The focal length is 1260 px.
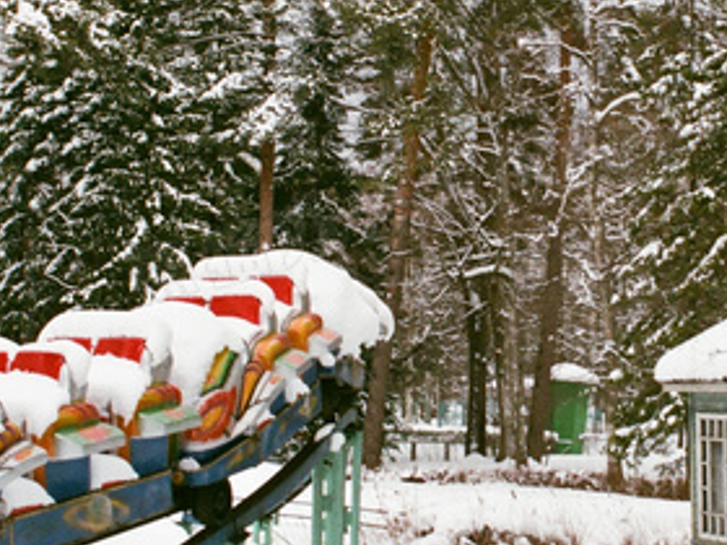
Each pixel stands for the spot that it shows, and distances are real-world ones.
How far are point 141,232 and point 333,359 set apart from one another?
15749mm

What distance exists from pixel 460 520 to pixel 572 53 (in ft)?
33.3

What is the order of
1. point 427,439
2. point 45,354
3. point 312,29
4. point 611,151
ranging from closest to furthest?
point 45,354
point 611,151
point 312,29
point 427,439

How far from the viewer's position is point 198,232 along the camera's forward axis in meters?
27.8

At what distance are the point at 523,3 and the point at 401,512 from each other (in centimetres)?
1231

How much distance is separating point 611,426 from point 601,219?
4.04 m

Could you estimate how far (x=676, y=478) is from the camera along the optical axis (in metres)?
24.0

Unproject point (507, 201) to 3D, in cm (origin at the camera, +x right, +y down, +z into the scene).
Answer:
(319, -158, 2767)

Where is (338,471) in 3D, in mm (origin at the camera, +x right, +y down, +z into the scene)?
(-211, 1956, 12840)

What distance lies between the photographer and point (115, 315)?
1025 cm

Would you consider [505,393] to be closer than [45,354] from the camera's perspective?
No

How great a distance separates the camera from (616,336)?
24557mm

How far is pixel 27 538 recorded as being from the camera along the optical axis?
880cm

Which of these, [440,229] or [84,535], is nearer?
[84,535]

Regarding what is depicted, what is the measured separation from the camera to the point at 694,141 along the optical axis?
812 inches

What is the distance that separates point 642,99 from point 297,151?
428 inches

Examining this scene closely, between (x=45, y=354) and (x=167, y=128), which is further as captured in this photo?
(x=167, y=128)

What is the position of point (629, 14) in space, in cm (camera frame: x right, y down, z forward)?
(463, -452, 2138)

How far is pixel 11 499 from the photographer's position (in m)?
8.72

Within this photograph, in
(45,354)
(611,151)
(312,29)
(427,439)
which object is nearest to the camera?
(45,354)

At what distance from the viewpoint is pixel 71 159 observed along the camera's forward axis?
96.5ft

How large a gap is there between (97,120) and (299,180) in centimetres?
501

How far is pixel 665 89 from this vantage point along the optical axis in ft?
69.3
